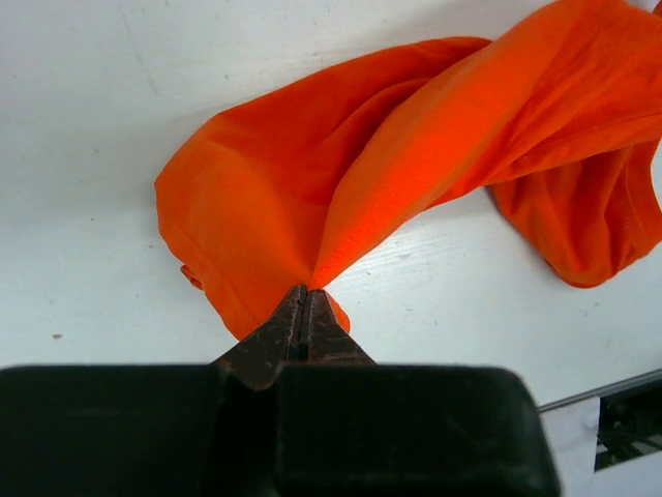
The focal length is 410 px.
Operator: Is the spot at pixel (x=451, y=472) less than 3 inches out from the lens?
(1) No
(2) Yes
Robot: (2) Yes
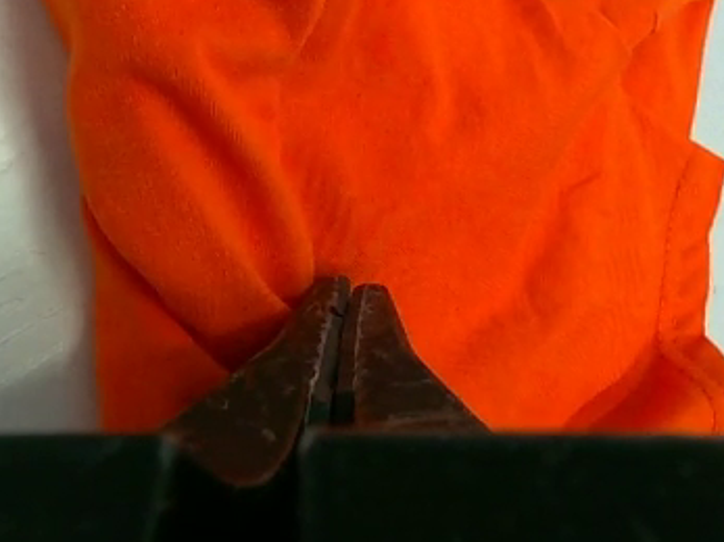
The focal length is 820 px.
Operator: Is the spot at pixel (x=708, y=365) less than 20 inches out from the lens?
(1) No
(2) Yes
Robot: (2) Yes
